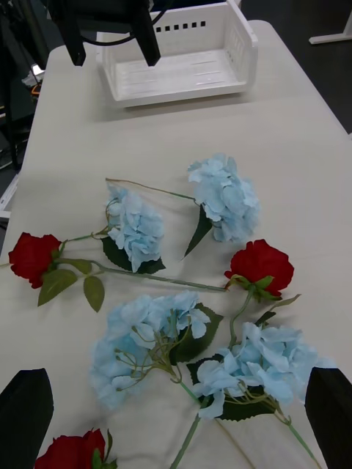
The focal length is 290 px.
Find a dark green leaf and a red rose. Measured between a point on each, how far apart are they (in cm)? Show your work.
Dark green leaf: pixel (53, 283), depth: about 44.8 cm
Red rose: pixel (31, 258), depth: about 42.9 cm
Offset in the image plane: about 4.9 cm
Depth offset = 44.8 - 42.9 = 1.9 cm
Total distance = sqrt(offset in the image plane^2 + depth offset^2) = sqrt(4.9^2 + 1.9^2) = 5.3 cm
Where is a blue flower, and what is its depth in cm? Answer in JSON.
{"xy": [232, 207], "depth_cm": 42.5}
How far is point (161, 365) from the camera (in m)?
0.36
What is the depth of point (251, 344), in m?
0.32
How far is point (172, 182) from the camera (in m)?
0.58
